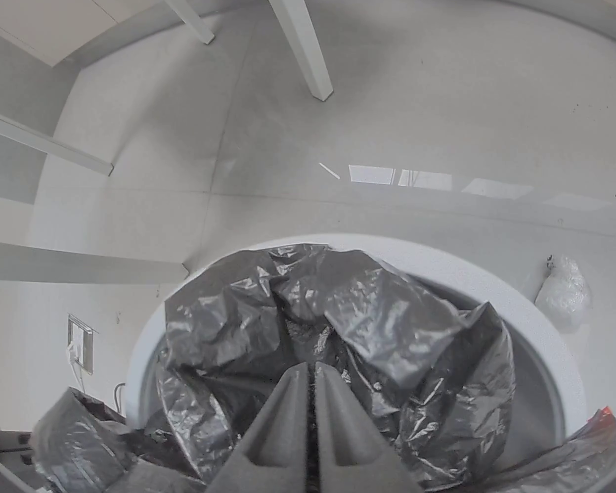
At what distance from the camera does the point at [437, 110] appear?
31.8 cm.
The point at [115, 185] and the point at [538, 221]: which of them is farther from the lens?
The point at [115, 185].
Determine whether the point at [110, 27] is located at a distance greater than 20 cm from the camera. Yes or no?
Yes.
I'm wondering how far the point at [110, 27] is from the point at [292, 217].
78.1 cm.
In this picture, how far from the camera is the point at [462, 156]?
30.6 cm.
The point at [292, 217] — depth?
35.2 cm.
